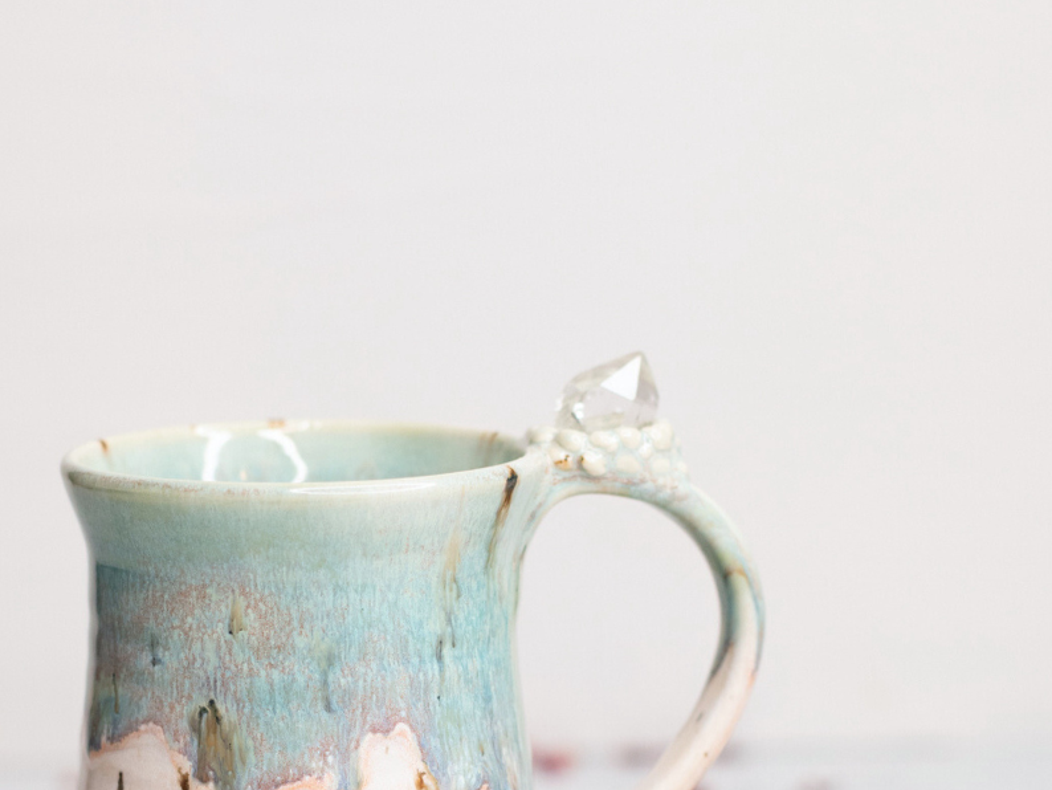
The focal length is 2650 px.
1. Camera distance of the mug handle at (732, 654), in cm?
49.7 cm
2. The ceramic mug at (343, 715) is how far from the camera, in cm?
47.0 cm
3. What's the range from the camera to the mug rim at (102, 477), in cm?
46.8 cm
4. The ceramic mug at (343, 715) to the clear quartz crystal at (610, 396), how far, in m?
0.078 m
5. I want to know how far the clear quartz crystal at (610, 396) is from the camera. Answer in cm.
48.6 cm
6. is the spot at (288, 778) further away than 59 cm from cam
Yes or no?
no
